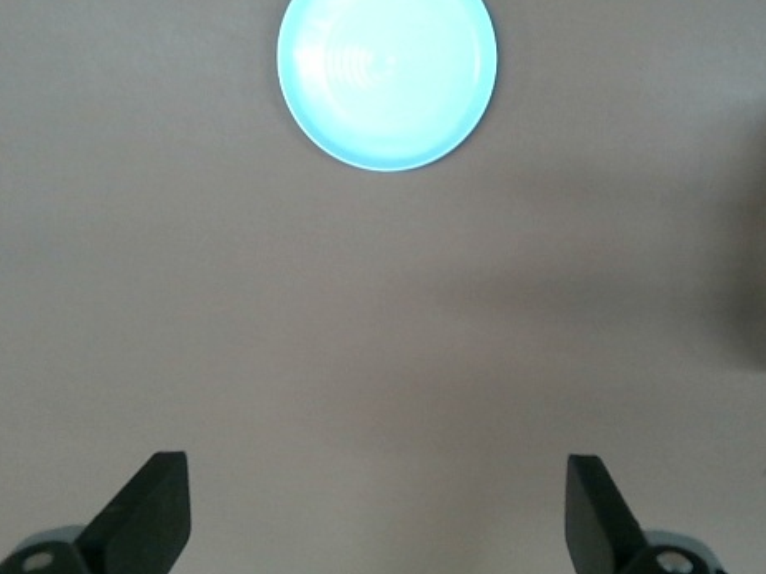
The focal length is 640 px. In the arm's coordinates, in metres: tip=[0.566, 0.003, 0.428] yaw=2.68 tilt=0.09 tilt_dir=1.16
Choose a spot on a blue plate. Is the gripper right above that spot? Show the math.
Blue plate: at (387, 60)
Where the gripper would land: (403, 233)
Gap right in the image ≈ -0.009 m
Gap up in the image ≈ 0.153 m
Image right, in the arm's axes = (cos(yaw), sin(yaw)) = (cos(2.68), sin(2.68)) = (-0.895, 0.445)
Image up, in the arm's axes = (-sin(yaw), cos(yaw)) = (-0.445, -0.895)
Move = gap right × image right + gap up × image up = -0.009 × (-0.895, 0.445) + 0.153 × (-0.445, -0.895) = (-0.060, -0.141) m
Target = tip + move = (0.566, 0.003) + (-0.060, -0.141) = (0.506, -0.138) m
Distance to move = √((-0.060)² + (-0.141)²) = 0.153 m
Lined up (within 0.02 m)? 0.153 ≥ 0.02, so no
